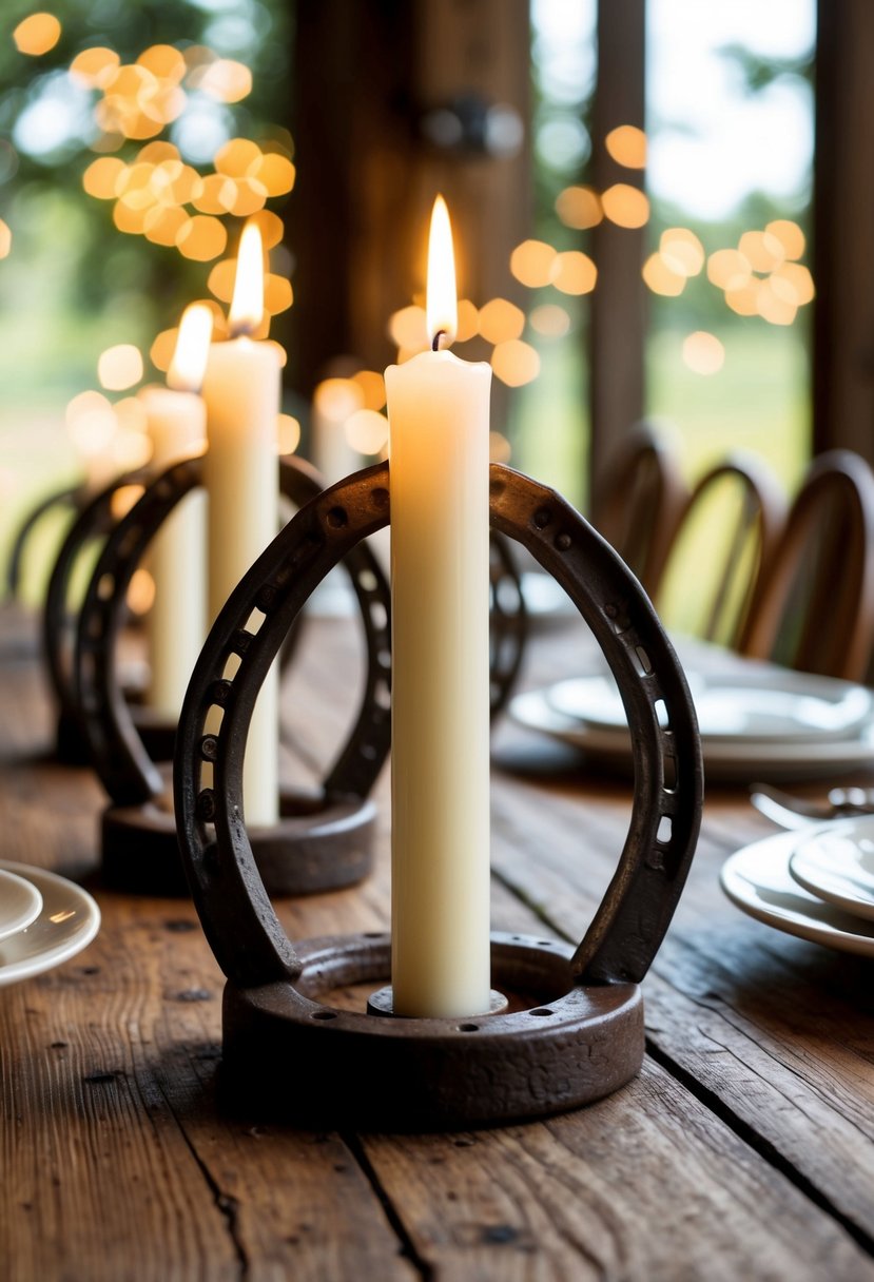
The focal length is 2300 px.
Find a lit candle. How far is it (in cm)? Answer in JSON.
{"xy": [438, 671], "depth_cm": 57.0}
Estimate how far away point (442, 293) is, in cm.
57.5
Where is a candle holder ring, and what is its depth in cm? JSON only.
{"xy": [537, 977], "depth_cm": 62.0}
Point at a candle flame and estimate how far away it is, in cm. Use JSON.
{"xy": [441, 278], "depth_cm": 57.7}
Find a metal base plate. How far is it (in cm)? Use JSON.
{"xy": [426, 1056], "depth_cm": 54.8}
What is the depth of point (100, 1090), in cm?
58.7
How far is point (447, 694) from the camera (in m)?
0.57
